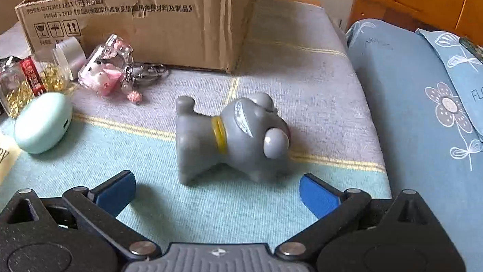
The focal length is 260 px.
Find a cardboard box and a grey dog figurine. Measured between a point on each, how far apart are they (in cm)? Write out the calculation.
Cardboard box: pixel (192, 28), depth ≈ 19.9 cm
Grey dog figurine: pixel (248, 137), depth ≈ 13.0 cm
Gap across the image ≈ 9.0 cm
Depth gap = 19.9 − 13.0 = 6.9 cm
Distance = √(gap across the image² + depth gap²) = √(9.0² + 6.9²) = 11.3 cm
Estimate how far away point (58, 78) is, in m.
0.21
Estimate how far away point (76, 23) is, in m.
0.21
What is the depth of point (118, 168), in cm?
15.9
